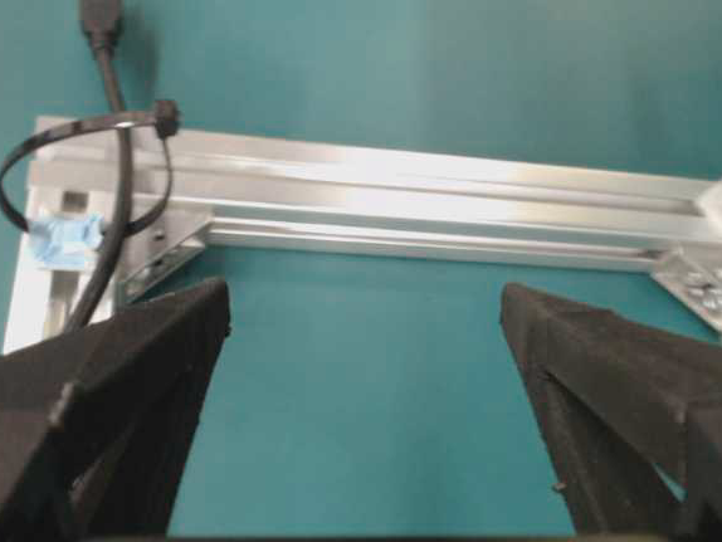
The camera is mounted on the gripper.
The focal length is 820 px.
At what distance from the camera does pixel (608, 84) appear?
approximately 39.2 centimeters
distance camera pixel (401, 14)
approximately 37.8 centimeters
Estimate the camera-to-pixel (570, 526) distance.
approximately 27.6 centimeters
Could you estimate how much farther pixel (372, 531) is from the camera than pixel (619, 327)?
approximately 14.0 centimeters
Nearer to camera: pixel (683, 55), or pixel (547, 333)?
pixel (547, 333)
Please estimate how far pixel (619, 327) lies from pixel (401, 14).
approximately 29.2 centimeters
